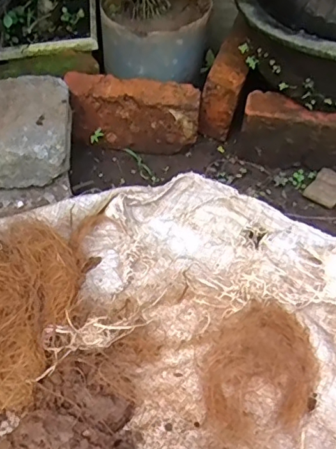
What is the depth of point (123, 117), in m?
0.683
